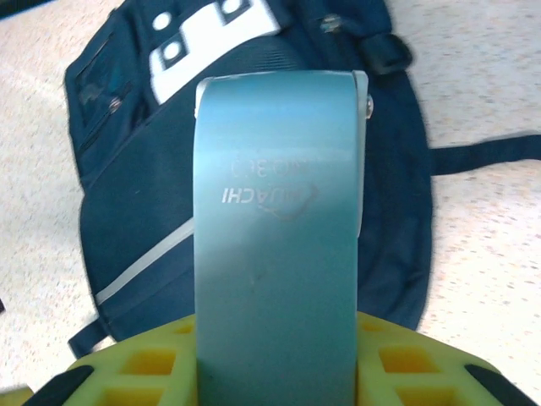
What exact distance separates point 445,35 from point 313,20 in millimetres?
153

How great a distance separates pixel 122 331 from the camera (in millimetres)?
251

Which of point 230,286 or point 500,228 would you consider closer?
point 230,286

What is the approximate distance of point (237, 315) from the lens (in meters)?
0.07

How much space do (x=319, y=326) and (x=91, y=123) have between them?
0.35 metres

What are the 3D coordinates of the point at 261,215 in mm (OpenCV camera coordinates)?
(-2, 2, 65)

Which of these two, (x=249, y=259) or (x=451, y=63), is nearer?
(x=249, y=259)

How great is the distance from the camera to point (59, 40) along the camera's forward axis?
1.674 ft

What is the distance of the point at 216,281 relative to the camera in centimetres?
6.7

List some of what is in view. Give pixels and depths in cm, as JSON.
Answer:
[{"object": "bag", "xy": [128, 194], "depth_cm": 26.3}, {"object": "case", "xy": [278, 245], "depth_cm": 6.5}]

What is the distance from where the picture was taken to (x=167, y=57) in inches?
10.59

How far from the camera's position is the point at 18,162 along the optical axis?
0.50m

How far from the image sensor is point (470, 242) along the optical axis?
0.27 m

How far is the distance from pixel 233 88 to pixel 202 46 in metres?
0.21

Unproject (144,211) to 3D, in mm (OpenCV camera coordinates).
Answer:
(-96, 4, 249)

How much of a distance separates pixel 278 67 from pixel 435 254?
0.20 meters

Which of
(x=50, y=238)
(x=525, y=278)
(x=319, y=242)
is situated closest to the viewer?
(x=319, y=242)

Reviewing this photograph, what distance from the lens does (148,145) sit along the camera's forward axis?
0.26m
